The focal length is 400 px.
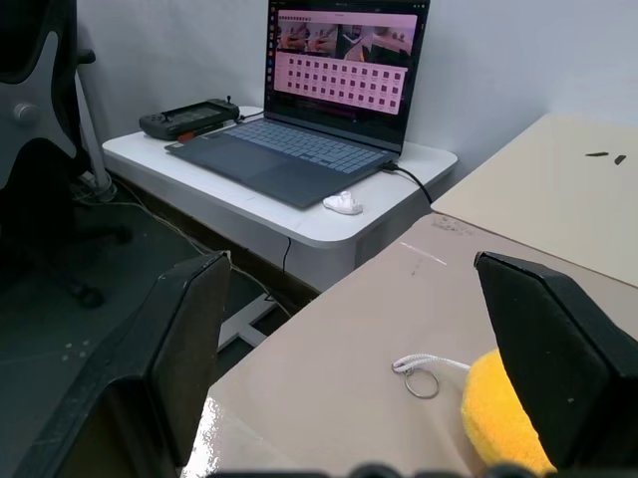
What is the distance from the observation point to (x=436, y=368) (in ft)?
0.693

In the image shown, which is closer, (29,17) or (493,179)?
(493,179)

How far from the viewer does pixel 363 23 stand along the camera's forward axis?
2.128ft

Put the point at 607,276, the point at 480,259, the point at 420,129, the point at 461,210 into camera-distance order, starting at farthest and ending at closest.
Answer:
1. the point at 420,129
2. the point at 461,210
3. the point at 607,276
4. the point at 480,259

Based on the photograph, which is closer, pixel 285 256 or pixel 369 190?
pixel 369 190

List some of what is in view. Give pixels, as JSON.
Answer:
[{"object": "yellow toy", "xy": [503, 422]}]

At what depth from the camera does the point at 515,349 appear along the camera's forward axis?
8.5cm

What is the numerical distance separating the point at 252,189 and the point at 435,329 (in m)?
0.388

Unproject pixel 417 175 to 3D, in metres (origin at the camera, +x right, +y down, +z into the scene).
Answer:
(0.150, -0.100, 0.611)

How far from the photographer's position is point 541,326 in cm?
7.5

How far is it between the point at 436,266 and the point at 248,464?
18.4 cm

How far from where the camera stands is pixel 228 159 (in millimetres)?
640

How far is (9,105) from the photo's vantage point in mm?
832

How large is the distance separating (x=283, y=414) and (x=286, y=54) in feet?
2.363

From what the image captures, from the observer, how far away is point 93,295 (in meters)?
1.173

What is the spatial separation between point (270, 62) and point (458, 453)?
0.772 m

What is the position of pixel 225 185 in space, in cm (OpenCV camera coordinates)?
(-13.7, -8.0, 57.7)

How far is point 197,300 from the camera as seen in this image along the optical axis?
0.079 metres
